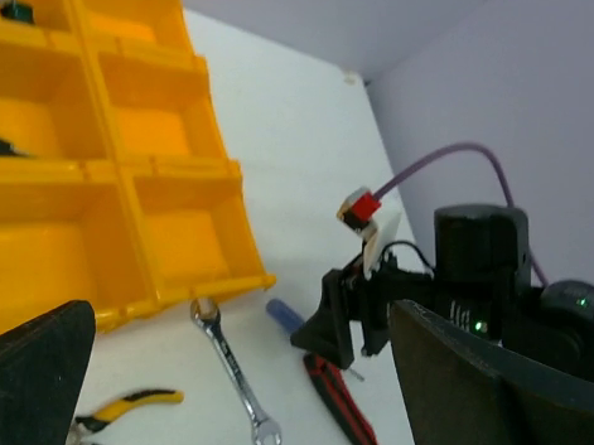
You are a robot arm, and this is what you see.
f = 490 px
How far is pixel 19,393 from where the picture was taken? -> Seen from the camera, pixel 19,393 lies at a depth of 9.8 centimeters.
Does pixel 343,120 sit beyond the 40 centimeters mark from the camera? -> Yes
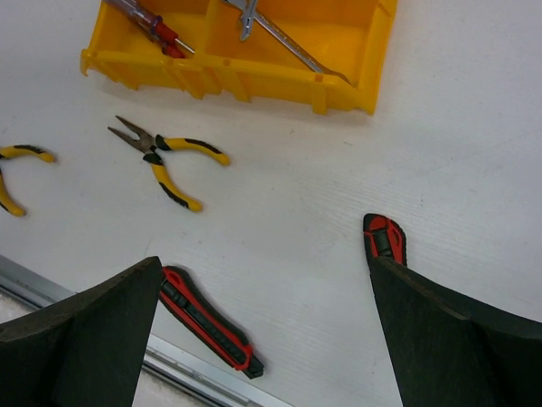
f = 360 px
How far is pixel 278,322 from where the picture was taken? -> Seen from the camera, pixel 278,322 lies at a depth of 36.6 centimeters.
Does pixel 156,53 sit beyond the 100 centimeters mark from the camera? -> No
